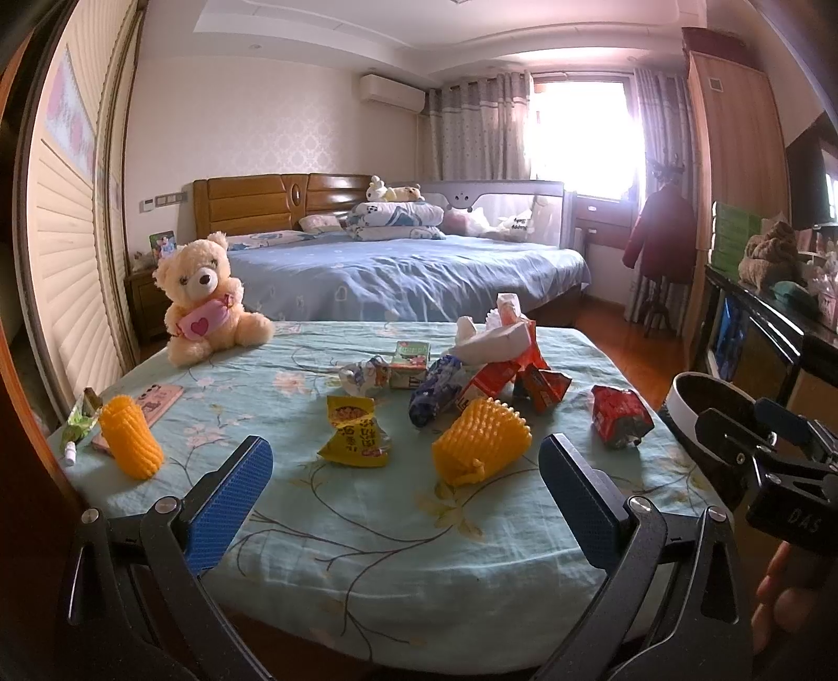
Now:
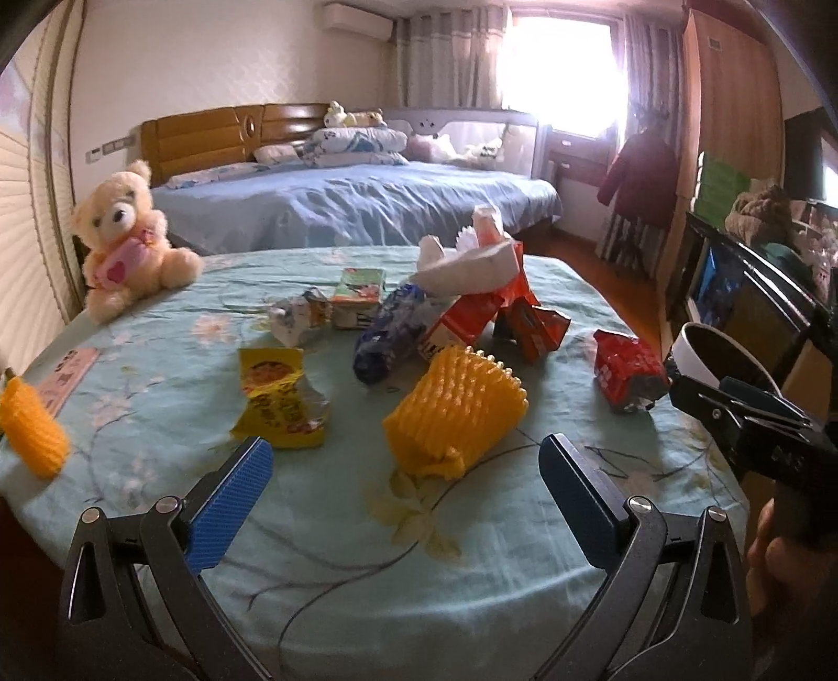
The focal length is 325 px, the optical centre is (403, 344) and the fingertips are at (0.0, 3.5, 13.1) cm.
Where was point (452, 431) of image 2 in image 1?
[477, 450]
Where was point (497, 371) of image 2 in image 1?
[509, 413]
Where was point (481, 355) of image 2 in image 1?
[498, 403]
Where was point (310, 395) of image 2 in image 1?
[378, 431]
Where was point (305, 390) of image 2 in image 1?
[376, 426]
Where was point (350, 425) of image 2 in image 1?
[406, 453]
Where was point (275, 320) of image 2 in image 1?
[346, 379]
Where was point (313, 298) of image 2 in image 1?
[378, 363]
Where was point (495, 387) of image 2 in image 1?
[507, 424]
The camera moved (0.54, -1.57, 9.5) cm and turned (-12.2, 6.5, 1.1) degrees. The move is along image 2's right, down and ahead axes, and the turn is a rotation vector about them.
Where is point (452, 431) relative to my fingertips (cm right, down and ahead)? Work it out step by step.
Match in image 1: (477, 450)
Lens distortion: too large to triangulate
Depth ≈ 15.7 cm
Right of the camera = (x − centre x) × depth / focal length = (452 − 403) × 15.7 / 325 = 2.4 cm
Down from the camera = (y − centre y) × depth / focal length = (431 − 344) × 15.7 / 325 = 4.2 cm
Offset = (right, down, depth) − fingertips = (2.4, 4.2, 15.7) − (0.0, 3.5, 13.1) = (2.4, 0.7, 2.6) cm
Would closing now pinch that exact spot? no
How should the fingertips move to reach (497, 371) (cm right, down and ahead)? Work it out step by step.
Match in image 1: (509, 413)
Lens distortion: too large to triangulate
Depth ≈ 18.5 cm
Right of the camera ≈ 5.5 cm
Down from the camera ≈ 1.6 cm
Offset = (right, down, depth) − fingertips = (5.5, 1.6, 18.5) − (0.0, 3.5, 13.1) = (5.5, -1.9, 5.4) cm
Would closing now pinch that exact spot? no
